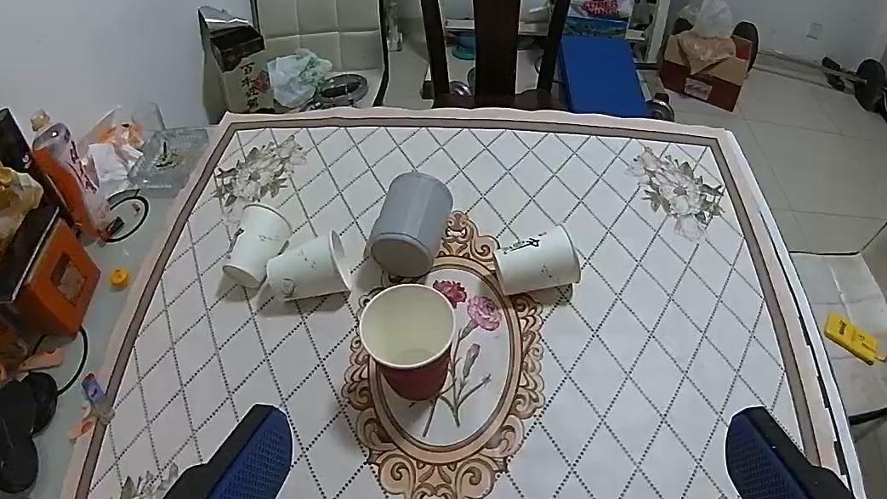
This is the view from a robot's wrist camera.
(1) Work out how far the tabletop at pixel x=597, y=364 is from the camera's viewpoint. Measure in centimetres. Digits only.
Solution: 55.6
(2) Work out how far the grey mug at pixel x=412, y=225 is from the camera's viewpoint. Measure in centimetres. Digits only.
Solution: 57.3
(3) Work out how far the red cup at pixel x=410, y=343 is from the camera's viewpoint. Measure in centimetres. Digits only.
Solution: 45.4
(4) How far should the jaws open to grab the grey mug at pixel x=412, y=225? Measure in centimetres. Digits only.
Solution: 7.9
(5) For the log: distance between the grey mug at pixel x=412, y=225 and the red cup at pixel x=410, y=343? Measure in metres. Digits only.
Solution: 0.164
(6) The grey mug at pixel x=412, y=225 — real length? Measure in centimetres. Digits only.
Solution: 12.6
